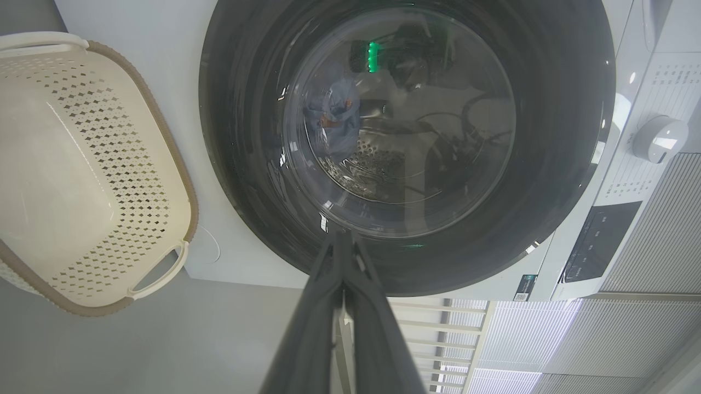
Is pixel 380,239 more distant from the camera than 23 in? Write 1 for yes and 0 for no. 0
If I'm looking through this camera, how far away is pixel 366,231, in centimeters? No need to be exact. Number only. 40
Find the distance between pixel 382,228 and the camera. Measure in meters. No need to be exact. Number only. 0.40
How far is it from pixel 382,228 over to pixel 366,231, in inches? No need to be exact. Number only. 1
